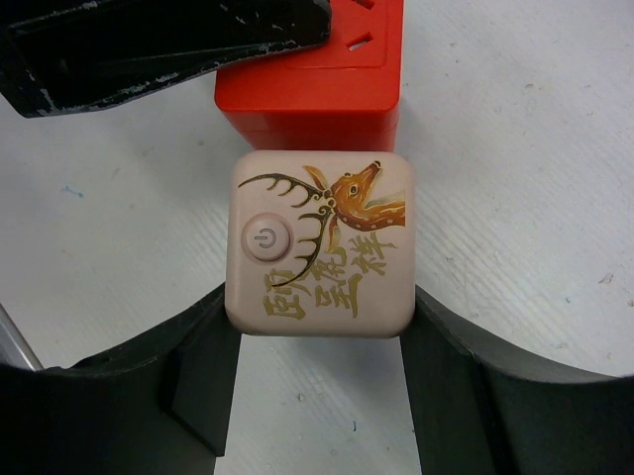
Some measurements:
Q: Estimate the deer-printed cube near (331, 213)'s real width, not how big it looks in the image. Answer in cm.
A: It's about 5.4 centimetres across.
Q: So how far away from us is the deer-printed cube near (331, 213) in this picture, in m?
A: It's roughly 0.114 metres from the lens.
